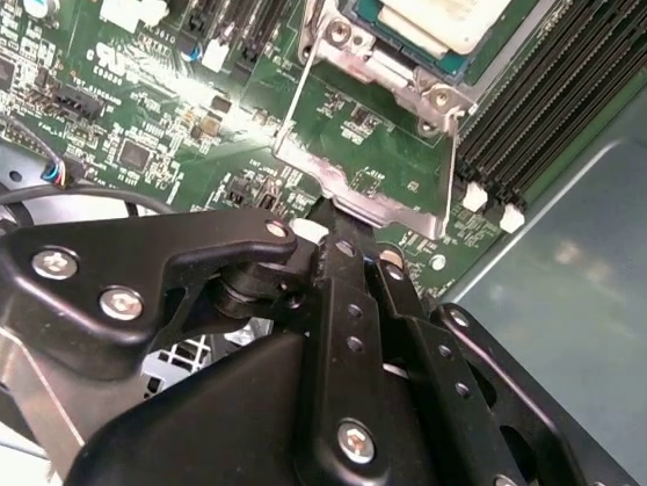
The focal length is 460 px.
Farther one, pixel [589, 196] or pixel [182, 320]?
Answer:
pixel [589, 196]
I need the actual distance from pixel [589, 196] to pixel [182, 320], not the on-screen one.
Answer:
16.6 cm
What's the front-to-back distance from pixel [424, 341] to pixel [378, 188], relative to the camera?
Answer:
10.9 cm
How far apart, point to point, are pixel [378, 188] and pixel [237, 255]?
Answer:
11.6 cm
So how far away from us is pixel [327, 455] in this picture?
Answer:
5.8 cm
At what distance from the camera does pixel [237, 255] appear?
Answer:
10.1 cm
